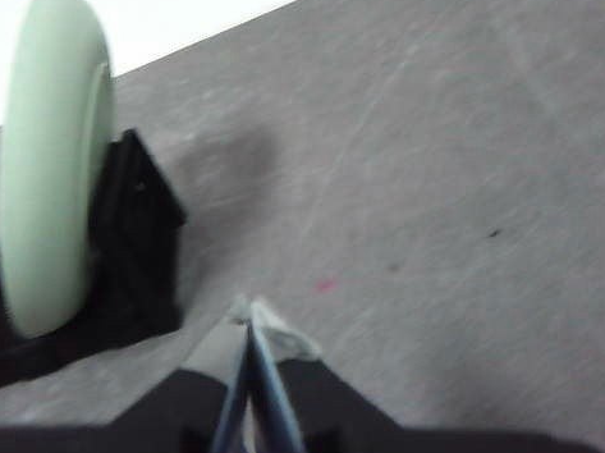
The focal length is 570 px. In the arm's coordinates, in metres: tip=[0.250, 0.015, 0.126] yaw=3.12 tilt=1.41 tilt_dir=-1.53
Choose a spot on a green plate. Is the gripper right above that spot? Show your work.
Green plate: pixel (49, 155)
Going straight down, the gripper lands: below the picture
Gap right in the picture ≈ -0.087 m
Gap up in the picture ≈ 0.121 m
Picture right, in the arm's axes = (cos(yaw), sin(yaw)) = (cos(3.12), sin(3.12)) = (-1.000, 0.022)
Picture up, in the arm's axes = (-sin(yaw), cos(yaw)) = (-0.022, -1.000)
Move = gap right * picture right + gap up * picture up = -0.087 * (-1.000, 0.022) + 0.121 * (-0.022, -1.000) = (0.084, -0.123) m
Goal = tip + move = (0.250, 0.015) + (0.084, -0.123) = (0.334, -0.108) m
Length of the move = sqrt(0.084^2 + (-0.123)^2) = 0.149 m
Lined up (within 0.02 m)? 0.149 >= 0.02, so no
